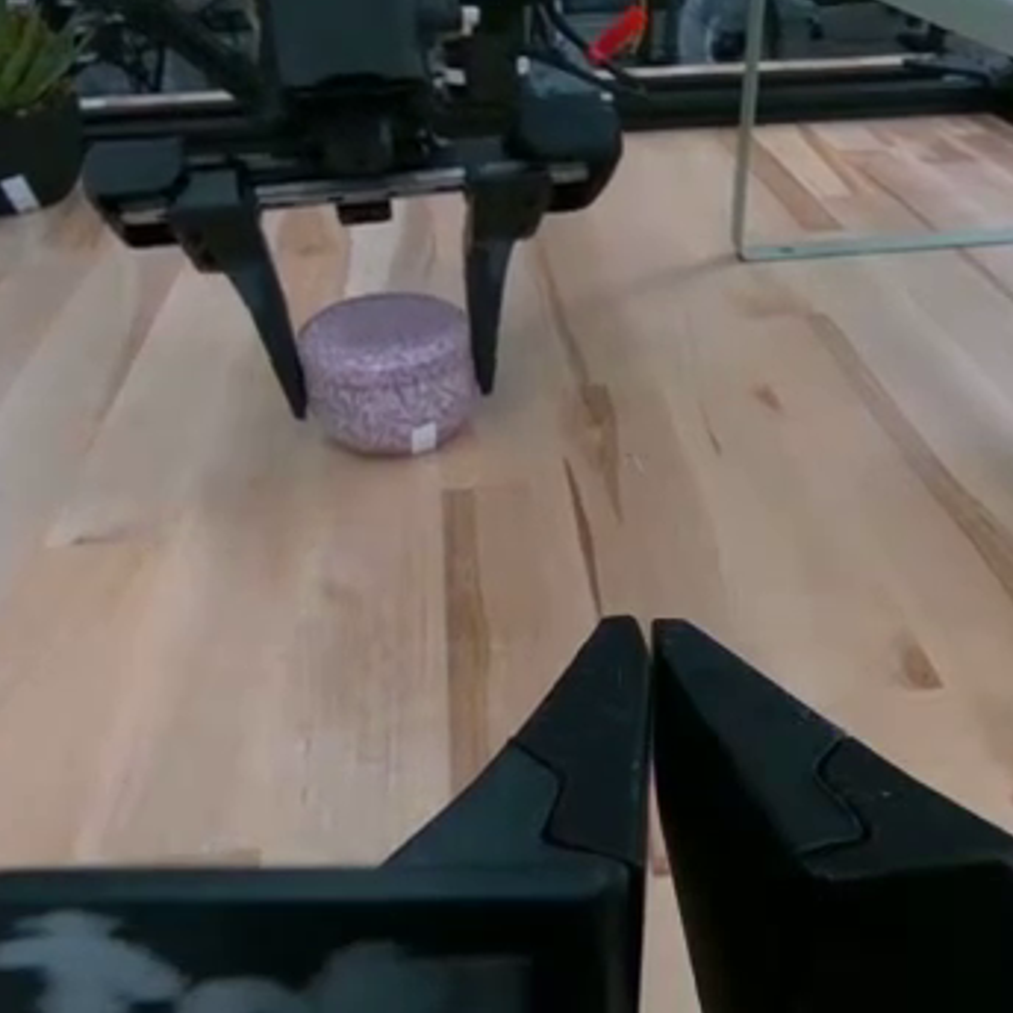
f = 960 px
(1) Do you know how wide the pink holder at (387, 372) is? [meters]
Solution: 0.058
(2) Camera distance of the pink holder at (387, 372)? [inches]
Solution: 12.8
